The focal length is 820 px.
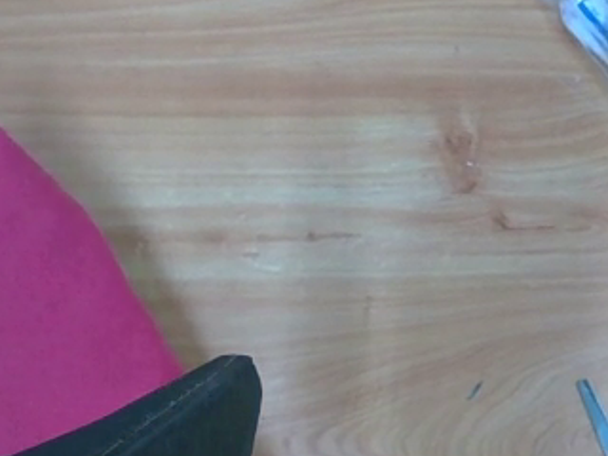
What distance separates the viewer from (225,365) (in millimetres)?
142

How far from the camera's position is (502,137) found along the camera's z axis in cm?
33.3

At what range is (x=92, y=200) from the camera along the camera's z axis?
34.4 cm

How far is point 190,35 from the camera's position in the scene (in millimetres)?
349

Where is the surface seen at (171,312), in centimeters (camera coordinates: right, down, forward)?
(-4.9, 3.3, 33.6)

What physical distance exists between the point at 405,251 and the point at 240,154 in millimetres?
76

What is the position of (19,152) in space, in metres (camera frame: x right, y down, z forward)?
(-0.090, -0.024, 0.296)

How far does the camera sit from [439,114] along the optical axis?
337 mm

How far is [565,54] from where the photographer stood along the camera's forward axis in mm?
335

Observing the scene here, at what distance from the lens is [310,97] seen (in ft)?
1.123

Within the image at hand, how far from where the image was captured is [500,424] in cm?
31.9

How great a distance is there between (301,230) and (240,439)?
7.68 inches

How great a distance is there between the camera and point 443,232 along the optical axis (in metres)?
0.331

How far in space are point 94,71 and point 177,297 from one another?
95 mm

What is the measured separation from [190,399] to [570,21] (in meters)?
0.262

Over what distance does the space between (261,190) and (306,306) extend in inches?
1.95

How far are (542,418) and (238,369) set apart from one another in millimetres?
210

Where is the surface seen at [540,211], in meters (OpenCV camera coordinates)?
(0.097, -0.007, 0.328)
